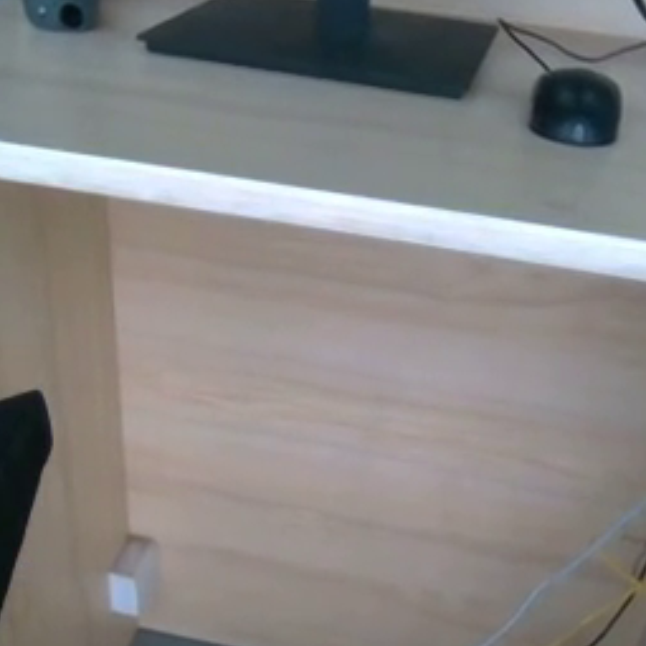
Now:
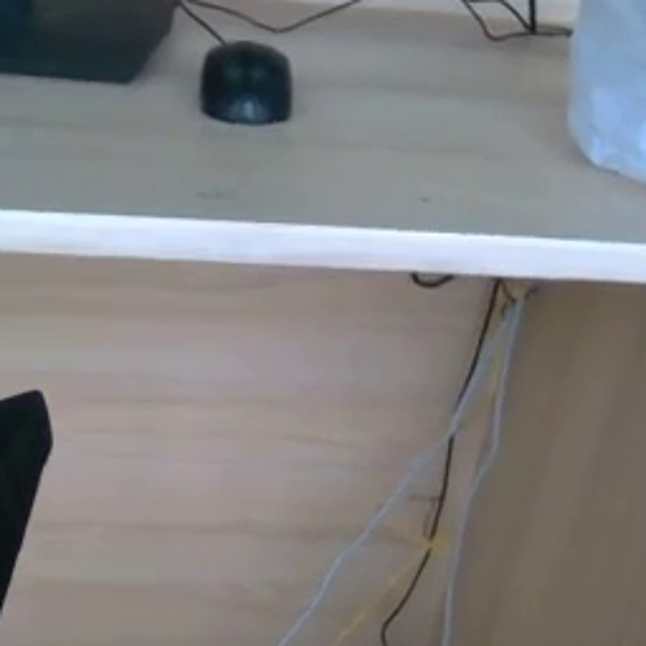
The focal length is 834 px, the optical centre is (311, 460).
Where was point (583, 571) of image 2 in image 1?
out of view
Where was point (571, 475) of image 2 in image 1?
out of view
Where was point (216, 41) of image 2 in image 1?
[542, 66]
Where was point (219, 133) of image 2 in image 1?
[546, 150]
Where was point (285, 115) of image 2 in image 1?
[611, 139]
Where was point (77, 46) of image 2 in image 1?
[412, 62]
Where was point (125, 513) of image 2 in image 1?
[340, 503]
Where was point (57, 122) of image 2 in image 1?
[402, 129]
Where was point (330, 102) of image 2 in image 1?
out of view
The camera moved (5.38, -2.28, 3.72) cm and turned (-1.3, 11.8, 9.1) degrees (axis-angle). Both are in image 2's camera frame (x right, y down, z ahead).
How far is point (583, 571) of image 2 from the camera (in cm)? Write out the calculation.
In image 1: out of view, so can't triangulate
Estimated depth ≈ 72.9 cm
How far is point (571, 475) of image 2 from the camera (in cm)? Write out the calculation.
In image 1: out of view, so can't triangulate
Estimated depth ≈ 75.0 cm
